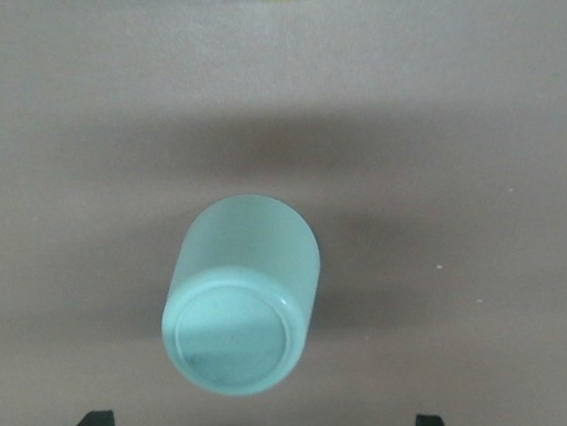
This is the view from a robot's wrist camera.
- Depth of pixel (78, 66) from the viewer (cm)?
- The camera is 24.8 cm from pixel (78, 66).
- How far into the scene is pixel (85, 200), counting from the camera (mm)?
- 265 mm, roughly.
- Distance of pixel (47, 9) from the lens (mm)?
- About 242 mm from the camera.
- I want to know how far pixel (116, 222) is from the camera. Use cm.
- It's about 26.8 cm away.
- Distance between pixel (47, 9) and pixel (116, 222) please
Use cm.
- Somewhere around 10.4 cm.
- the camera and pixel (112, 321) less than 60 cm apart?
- Yes.
